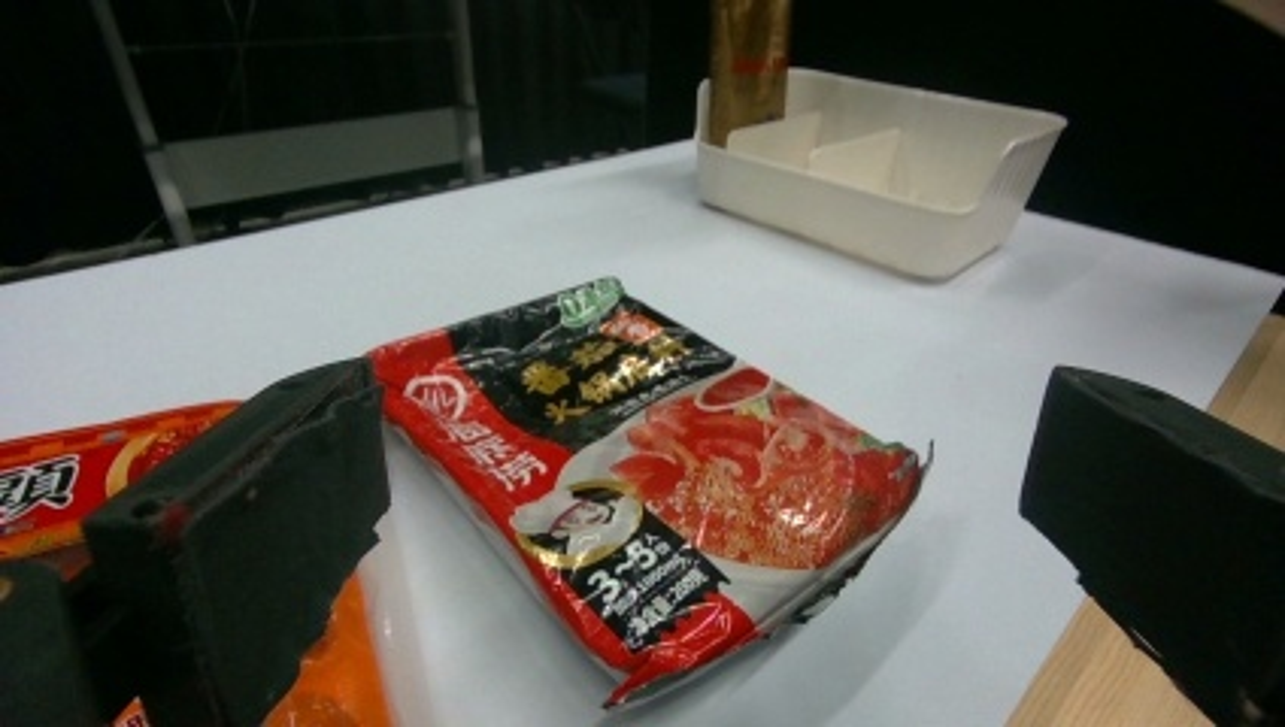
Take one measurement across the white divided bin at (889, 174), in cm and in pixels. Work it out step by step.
Actual span ≈ 23.4 cm
Opposite edges: (698, 143), (1026, 202)
Span in the image = √((1026 − 698)² + (202 − 143)²) = 333 px
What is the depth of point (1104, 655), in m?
0.207
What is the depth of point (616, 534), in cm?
19.0
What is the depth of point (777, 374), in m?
0.334
